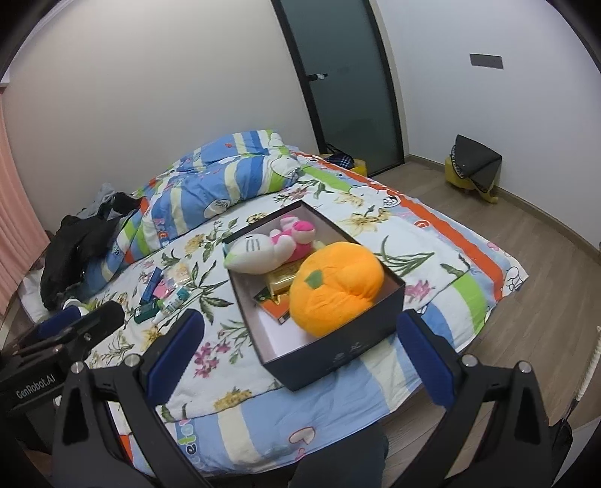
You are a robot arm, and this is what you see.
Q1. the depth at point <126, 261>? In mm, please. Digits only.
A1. 801

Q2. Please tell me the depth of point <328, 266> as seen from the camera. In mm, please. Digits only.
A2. 310

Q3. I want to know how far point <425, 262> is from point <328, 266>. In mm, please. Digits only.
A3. 231

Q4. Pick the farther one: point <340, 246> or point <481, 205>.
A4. point <481, 205>

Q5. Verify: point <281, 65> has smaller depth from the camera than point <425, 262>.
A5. No.

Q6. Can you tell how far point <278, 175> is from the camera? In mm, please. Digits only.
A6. 846

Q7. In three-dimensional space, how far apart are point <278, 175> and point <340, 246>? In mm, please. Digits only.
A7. 598

